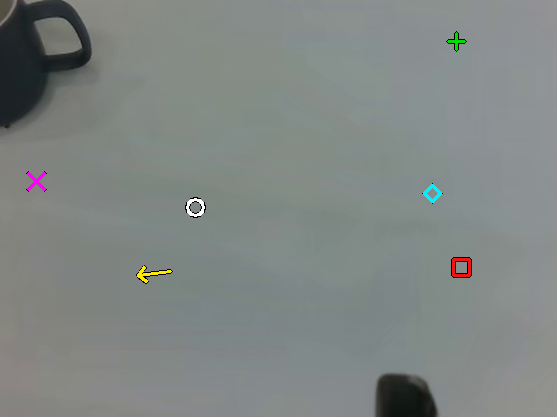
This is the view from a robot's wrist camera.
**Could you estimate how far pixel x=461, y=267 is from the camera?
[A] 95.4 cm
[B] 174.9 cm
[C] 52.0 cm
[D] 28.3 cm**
C

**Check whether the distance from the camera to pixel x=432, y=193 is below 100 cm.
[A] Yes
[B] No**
A

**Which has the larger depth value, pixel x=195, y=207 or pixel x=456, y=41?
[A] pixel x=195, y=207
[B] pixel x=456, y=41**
B

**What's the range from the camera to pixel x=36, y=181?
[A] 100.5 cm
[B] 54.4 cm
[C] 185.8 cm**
B

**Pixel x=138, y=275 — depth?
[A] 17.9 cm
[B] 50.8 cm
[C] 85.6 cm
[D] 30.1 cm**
B

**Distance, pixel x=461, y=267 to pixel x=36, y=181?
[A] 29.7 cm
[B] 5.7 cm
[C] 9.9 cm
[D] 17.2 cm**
A

